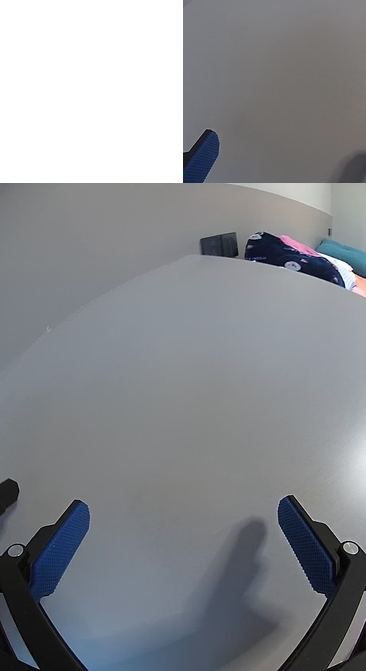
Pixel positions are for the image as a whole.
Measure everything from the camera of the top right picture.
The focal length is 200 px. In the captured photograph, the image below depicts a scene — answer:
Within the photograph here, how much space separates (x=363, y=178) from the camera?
106 millimetres

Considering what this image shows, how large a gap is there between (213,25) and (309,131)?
143 mm

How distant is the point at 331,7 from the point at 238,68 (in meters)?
0.109

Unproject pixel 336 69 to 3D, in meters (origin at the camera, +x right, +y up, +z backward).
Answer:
(0.046, 0.016, -0.146)

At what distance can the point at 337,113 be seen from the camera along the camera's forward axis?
130 mm

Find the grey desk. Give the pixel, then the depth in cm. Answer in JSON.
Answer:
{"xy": [316, 41], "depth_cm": 16.2}

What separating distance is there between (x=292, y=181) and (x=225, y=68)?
102 millimetres

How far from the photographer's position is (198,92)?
0.510ft

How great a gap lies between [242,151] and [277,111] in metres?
0.036

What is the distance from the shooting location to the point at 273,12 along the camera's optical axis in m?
0.188

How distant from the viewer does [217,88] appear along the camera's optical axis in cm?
15.4

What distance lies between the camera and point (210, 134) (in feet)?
0.345

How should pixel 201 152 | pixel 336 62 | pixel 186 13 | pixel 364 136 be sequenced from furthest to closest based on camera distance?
pixel 186 13
pixel 336 62
pixel 364 136
pixel 201 152

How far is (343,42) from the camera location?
0.158 metres

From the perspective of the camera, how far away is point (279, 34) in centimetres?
17.3

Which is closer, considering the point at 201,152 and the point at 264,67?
the point at 201,152

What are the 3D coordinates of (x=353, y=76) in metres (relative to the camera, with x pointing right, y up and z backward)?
(0.059, 0.011, -0.141)

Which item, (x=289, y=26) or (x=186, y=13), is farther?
(x=186, y=13)
